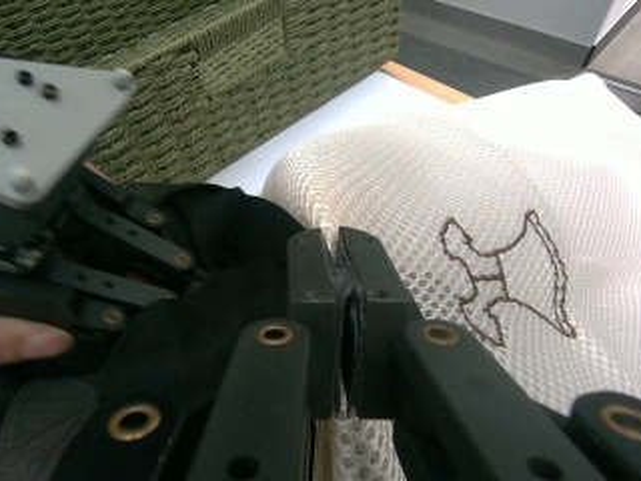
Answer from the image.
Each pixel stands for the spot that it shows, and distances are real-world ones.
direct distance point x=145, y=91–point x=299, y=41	0.138 metres
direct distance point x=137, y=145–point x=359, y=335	0.281 metres
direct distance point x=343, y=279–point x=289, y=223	0.076 metres
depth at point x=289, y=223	0.166 metres
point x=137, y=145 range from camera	0.308 metres
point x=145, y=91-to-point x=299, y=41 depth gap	0.068 metres
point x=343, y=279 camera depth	0.093 metres
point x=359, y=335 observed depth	0.081 metres
